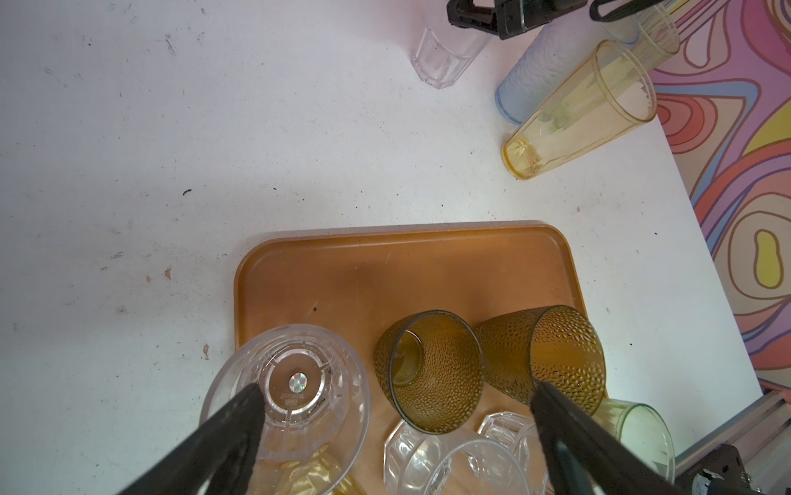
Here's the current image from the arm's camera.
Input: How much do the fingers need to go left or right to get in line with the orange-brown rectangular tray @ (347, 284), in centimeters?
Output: 4.5 left
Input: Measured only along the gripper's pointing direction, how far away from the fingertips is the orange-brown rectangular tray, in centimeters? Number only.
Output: 15.5
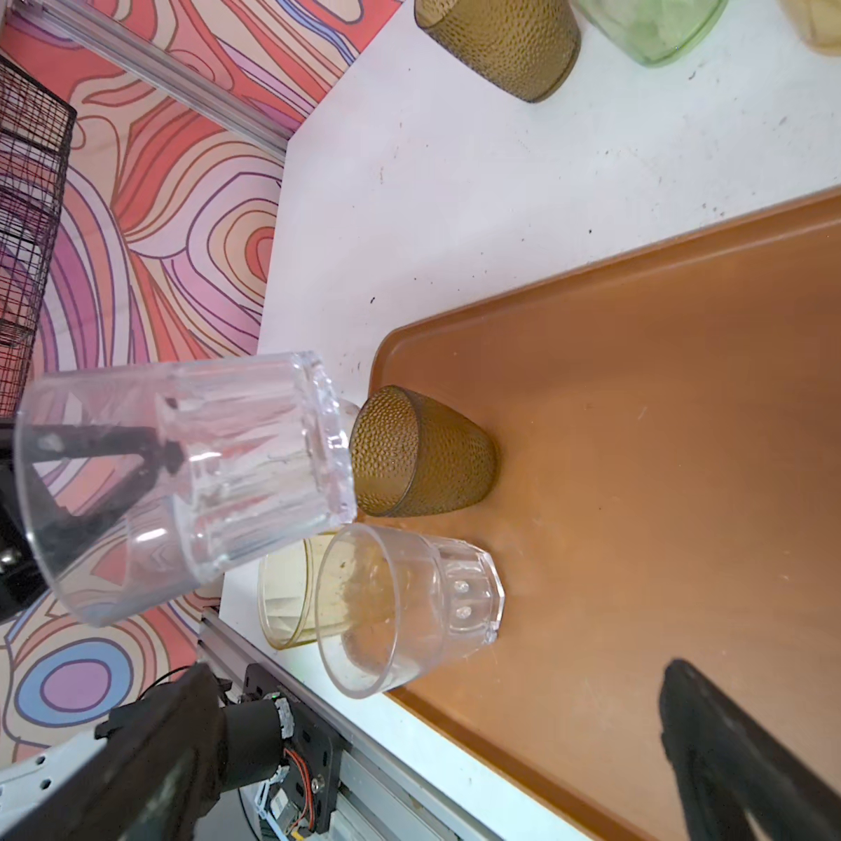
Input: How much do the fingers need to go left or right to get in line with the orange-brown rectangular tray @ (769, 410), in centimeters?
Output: 14.8 right
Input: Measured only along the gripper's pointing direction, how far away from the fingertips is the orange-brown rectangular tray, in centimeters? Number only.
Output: 11.9
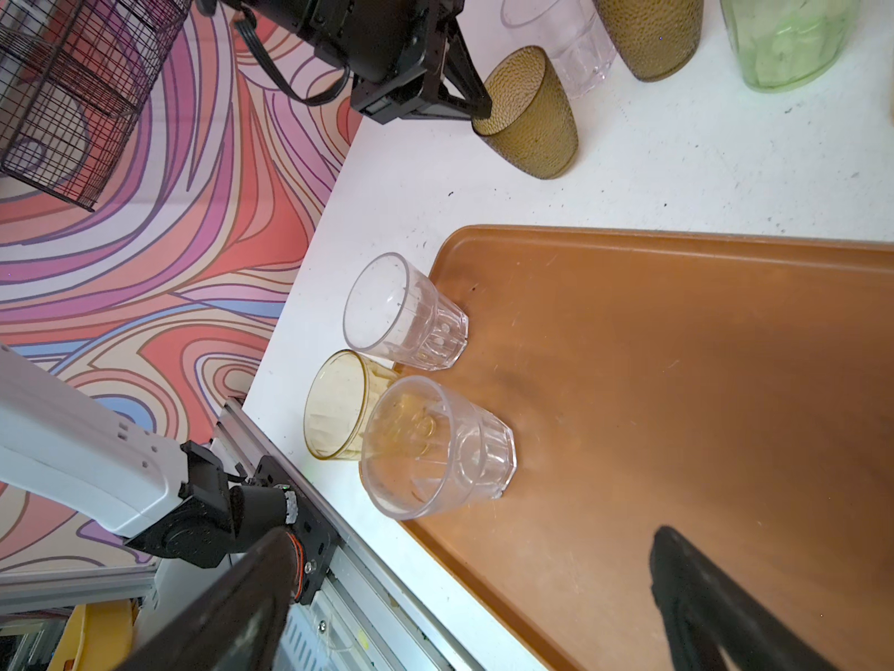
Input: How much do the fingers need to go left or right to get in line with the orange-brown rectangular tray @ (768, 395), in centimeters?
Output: 17.1 right
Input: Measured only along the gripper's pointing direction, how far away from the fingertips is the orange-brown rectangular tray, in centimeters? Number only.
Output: 10.8
